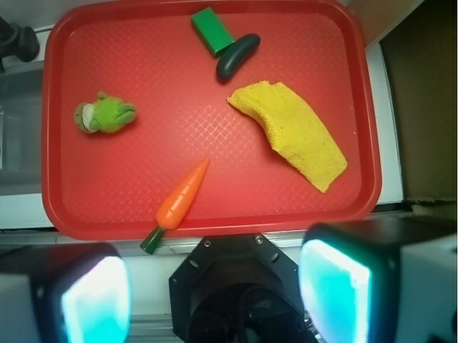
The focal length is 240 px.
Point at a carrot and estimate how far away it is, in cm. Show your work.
Position in the image: (183, 196)
Opposite edges: (144, 250), (208, 161)
Size in the image = sqrt((208 - 144)^2 + (250 - 161)^2) = 110 px
True size: about 11.9 cm
Distance from the camera = focal length * true size / size in the image = 240 * 11.9 / 110 = 26.0 cm
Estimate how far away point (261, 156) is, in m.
0.284
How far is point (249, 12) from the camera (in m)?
0.297
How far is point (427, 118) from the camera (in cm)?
25.2
